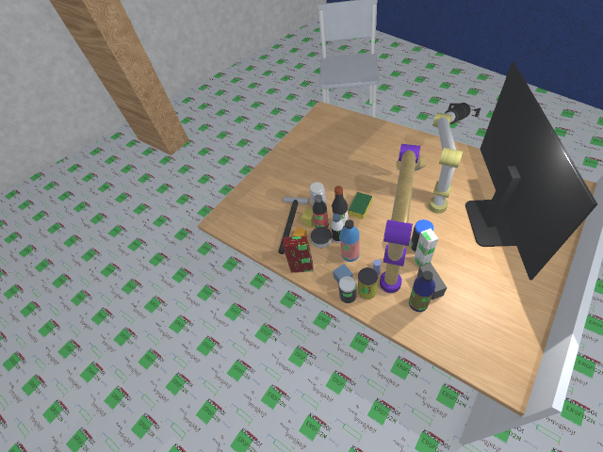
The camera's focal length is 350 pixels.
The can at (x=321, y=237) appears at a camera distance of 1.4 meters.
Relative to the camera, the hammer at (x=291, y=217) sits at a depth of 1.5 meters.
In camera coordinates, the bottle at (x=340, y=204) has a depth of 1.3 meters.
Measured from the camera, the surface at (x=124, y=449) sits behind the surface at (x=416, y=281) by 0.7 meters.
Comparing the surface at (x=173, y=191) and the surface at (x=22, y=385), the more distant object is the surface at (x=173, y=191).
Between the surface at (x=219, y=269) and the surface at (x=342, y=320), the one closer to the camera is the surface at (x=342, y=320).
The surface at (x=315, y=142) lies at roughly 1.8 meters from the camera.
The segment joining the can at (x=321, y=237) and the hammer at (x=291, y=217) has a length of 0.2 meters.
